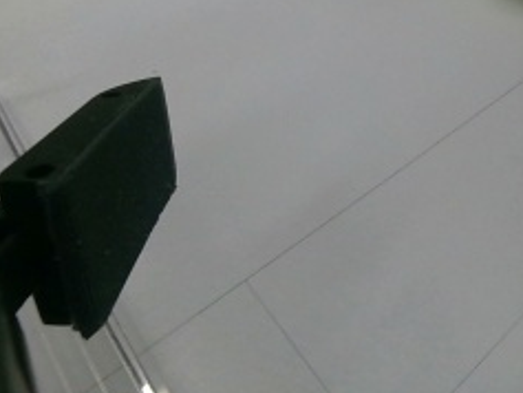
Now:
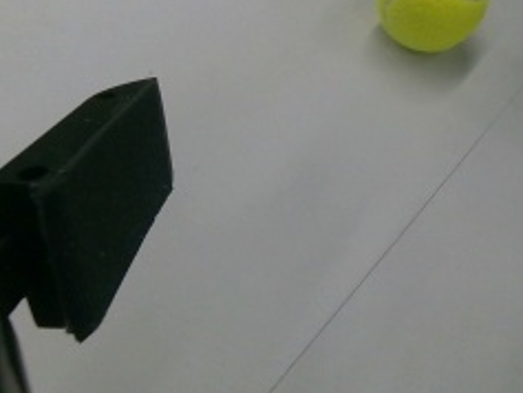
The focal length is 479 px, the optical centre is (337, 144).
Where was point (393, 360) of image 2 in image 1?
[490, 172]
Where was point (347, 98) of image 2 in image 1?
[461, 8]
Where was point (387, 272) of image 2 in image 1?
[487, 119]
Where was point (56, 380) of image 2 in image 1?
[249, 138]
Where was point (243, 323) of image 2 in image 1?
[379, 130]
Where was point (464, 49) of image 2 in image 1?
out of view
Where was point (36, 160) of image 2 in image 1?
on the gripper
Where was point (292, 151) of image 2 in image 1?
[417, 35]
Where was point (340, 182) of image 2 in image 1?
[454, 59]
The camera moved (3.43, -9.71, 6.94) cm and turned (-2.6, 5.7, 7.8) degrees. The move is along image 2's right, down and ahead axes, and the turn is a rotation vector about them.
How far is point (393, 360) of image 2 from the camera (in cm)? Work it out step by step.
In image 1: (490, 172)
Lens distortion: small
With the camera's turn undone = (490, 172) rotated by (2.6, -5.7, -7.8) degrees = (440, 133)
Shift in y = 133 - 360 = -227 px
Pixels from centre = 133 - 144 = -11 px
Depth = (focal length · move down - pixels from centre · move ahead) / shift = (479 · (-9.71) - (-11) · 6.94) / (-227) = (-4651.09 - (-76.34)) / (-227) = -4574.75 / (-227) = 20.2 cm
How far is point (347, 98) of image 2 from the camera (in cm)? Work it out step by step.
In image 1: (461, 8)
Lens distortion: small
With the camera's turn undone = (461, 8) rotated by (2.6, -5.7, -7.8) degrees = (392, -25)
Shift in y = -25 - 98 = -123 px
Pixels from centre = -25 - 144 = -169 px
Depth = (focal length · move down - pixels from centre · move ahead) / shift = (479 · (-9.71) - (-169) · 6.94) / (-123) = (-4651.09 - (-1172.86)) / (-123) = -3478.23 / (-123) = 28.3 cm
